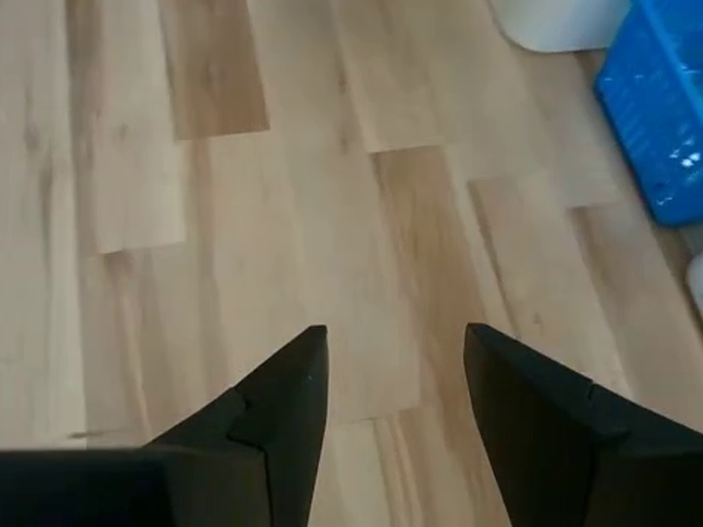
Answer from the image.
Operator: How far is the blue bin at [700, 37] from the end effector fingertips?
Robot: 26.3 centimetres
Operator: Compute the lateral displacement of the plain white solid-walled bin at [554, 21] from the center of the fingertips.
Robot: Right: 8.9 centimetres
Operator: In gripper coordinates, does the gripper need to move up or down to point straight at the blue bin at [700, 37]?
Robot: Up
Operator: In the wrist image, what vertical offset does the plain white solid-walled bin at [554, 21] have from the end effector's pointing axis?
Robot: Up: 8.3 centimetres
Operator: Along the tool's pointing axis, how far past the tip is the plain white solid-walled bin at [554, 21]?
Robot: 17.7 centimetres
